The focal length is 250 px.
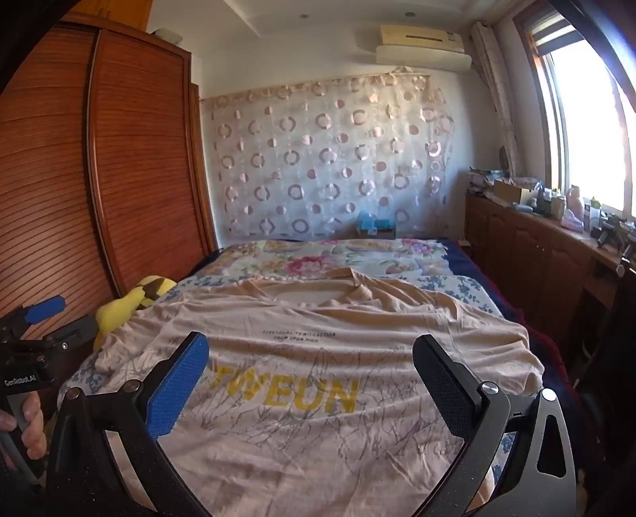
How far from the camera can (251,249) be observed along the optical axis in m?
1.509

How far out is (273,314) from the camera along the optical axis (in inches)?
15.30

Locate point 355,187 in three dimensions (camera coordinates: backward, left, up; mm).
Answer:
(-2064, -388, 666)

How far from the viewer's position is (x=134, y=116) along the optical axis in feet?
2.449

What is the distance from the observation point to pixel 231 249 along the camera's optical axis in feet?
4.984

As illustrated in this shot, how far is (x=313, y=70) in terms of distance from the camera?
1711 mm

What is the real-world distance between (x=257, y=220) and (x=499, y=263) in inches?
84.28

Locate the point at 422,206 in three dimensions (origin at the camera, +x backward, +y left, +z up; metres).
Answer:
(-1.986, -0.992, 0.505)

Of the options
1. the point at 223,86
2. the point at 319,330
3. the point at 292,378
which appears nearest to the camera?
the point at 292,378

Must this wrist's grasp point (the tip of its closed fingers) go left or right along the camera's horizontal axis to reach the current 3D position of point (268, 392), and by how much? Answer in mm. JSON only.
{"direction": "left", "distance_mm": 49}

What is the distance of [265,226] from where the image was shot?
2319 millimetres

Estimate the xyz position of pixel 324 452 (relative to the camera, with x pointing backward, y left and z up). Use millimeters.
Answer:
(-169, -12, -167)

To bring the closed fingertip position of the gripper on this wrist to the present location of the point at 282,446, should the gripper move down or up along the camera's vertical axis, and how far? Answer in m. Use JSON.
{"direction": "down", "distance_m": 0.132}

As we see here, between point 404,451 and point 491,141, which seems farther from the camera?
point 491,141

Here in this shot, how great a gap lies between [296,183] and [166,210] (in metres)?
1.288

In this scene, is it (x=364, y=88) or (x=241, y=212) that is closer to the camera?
(x=364, y=88)

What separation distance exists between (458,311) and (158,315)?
1.751 ft

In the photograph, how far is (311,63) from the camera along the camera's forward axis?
5.525 feet

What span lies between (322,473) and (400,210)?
215.4 cm

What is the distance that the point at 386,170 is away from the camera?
1958 mm

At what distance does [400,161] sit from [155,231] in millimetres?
1903

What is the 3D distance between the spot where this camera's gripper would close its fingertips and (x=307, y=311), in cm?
26.2

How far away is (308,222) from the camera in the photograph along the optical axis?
223.8 cm

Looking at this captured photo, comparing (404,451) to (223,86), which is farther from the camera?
(223,86)

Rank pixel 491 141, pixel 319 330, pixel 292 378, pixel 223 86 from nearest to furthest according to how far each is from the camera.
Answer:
pixel 292 378, pixel 319 330, pixel 491 141, pixel 223 86

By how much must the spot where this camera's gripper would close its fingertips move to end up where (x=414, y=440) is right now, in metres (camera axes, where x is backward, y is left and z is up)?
(-0.033, -0.092, -0.122)

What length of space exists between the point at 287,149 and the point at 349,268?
1875 mm
